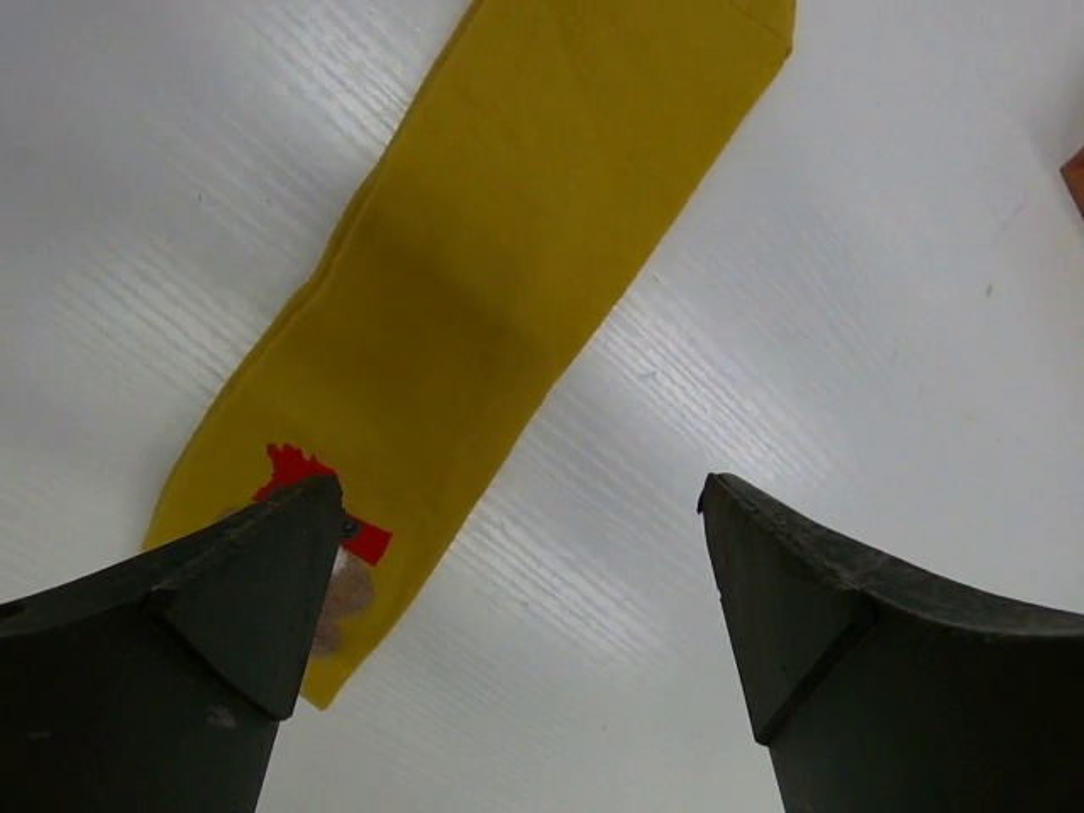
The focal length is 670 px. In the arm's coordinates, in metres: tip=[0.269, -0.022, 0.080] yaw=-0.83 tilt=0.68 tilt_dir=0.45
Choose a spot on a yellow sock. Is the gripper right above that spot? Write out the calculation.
Yellow sock: pixel (566, 122)
Going straight down, the gripper lands at: (482, 418)
Error right in the picture: about 0.025 m
Error up in the picture: about 0.088 m
Picture right, in the arm's axes = (cos(yaw), sin(yaw)) = (cos(-0.83), sin(-0.83)) = (0.675, -0.738)
Picture up, in the arm's axes = (-sin(yaw), cos(yaw)) = (0.738, 0.675)
Move = error right * picture right + error up * picture up = 0.025 * (0.675, -0.738) + 0.088 * (0.738, 0.675) = (0.082, 0.041) m
Target = tip + move = (0.269, -0.022) + (0.082, 0.041) = (0.351, 0.019) m
Length of the move = sqrt(0.082^2 + 0.041^2) = 0.092 m
Lined up (within 0.02 m)? 0.092 >= 0.02, so no
